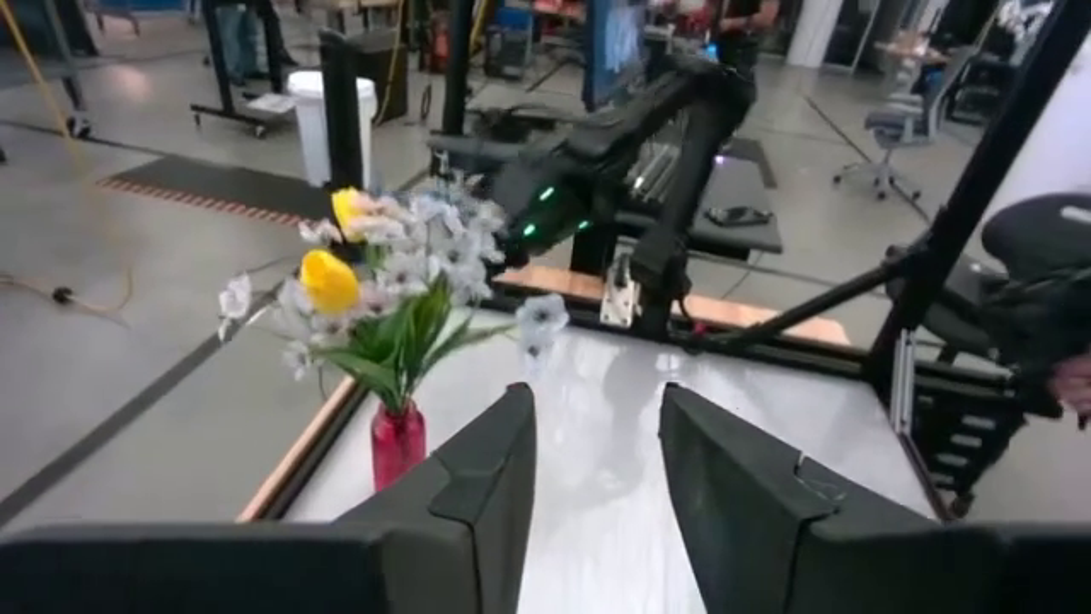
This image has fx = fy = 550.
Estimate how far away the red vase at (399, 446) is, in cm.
51.9
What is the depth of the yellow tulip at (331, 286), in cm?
35.9
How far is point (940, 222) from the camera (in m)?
0.736
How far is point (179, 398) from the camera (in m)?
1.813
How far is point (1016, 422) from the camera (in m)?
0.861
